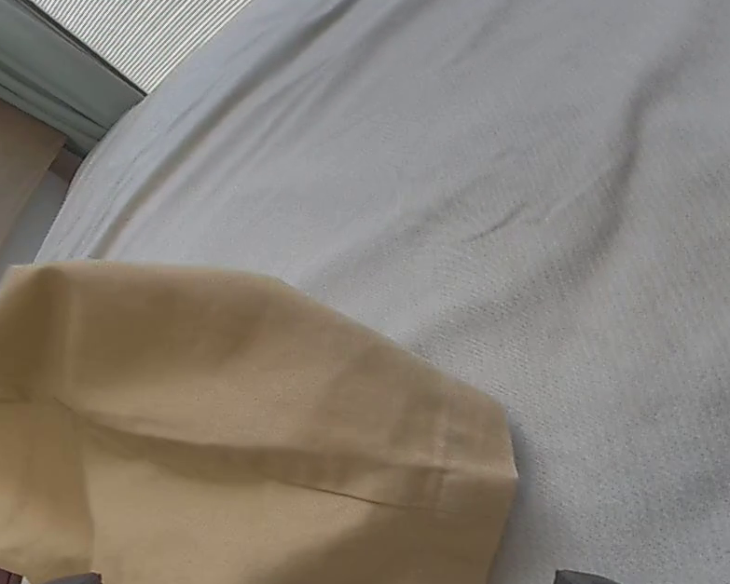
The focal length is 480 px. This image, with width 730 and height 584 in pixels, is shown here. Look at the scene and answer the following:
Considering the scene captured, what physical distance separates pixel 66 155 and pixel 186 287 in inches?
56.56

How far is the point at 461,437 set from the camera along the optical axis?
13.3 cm

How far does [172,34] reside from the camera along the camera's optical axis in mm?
1163

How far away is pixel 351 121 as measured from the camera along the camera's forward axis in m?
0.34

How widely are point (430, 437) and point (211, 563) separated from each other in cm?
7.6

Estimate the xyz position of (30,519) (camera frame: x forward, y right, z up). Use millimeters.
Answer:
(192, -167, -111)

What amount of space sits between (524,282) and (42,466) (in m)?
0.23

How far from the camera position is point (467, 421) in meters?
0.14

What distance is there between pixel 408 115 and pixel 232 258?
0.515 ft

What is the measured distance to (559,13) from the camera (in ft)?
0.85

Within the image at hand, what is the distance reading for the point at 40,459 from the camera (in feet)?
0.64

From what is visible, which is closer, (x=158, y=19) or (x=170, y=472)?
(x=170, y=472)

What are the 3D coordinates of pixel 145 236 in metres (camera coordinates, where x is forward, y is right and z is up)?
(0.501, -0.240, 0.065)

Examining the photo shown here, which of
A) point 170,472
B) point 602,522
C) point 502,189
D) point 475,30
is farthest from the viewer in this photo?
point 475,30

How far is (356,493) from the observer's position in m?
0.12

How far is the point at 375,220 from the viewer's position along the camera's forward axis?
260 mm

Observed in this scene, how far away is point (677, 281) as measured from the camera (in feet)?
0.47

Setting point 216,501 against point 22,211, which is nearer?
point 216,501

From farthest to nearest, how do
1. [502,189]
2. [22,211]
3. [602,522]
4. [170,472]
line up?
[22,211]
[502,189]
[170,472]
[602,522]

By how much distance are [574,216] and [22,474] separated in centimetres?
28.1

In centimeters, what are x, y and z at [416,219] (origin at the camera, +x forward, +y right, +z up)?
(24.1, 2.6, 3.6)

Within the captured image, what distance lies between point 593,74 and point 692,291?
13.0 centimetres

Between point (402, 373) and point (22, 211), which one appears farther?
point (22, 211)
